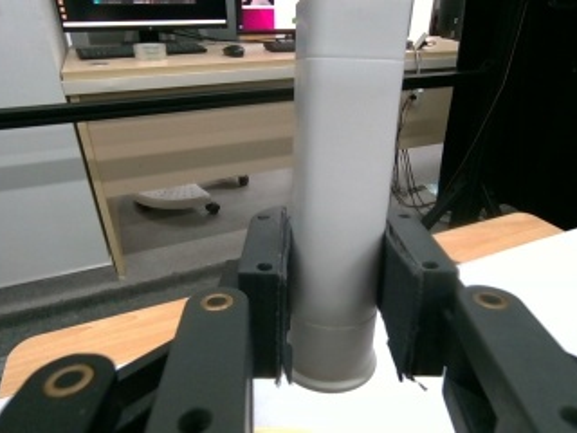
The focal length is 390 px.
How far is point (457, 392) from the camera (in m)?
0.070
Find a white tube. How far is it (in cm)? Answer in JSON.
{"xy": [350, 31], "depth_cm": 7.6}
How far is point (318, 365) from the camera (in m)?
0.097
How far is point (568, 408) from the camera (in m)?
0.047
